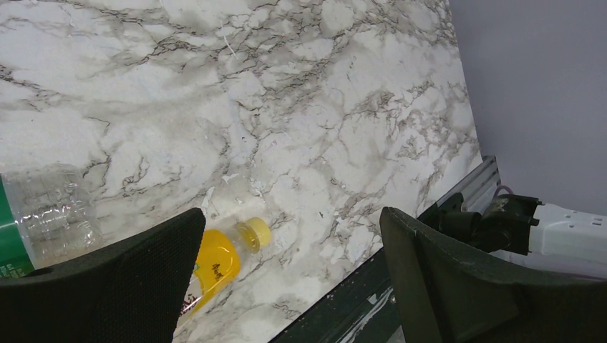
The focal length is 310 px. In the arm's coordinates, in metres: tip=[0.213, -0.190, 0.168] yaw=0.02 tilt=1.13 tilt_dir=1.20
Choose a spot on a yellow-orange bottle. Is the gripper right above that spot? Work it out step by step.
Yellow-orange bottle: pixel (228, 246)
Spot straight below the gripper: (180, 212)
Error right in the picture ≈ 0.024 m
Error up in the picture ≈ -0.027 m
Picture right, in the arm's axes = (cos(yaw), sin(yaw)) = (cos(0.02), sin(0.02)) = (1.000, 0.020)
Picture up, in the arm's axes = (-sin(yaw), cos(yaw)) = (-0.020, 1.000)
Move = error right × picture right + error up × picture up = 0.024 × (1.000, 0.020) + (-0.027) × (-0.020, 1.000) = (0.025, -0.027) m
Goal = tip + move = (0.213, -0.190) + (0.025, -0.027) = (0.238, -0.217) m
Length of the move = √(0.025² + (-0.027)²) = 0.037 m
Lined up (within 0.02 m)? 0.037 ≥ 0.02, so no
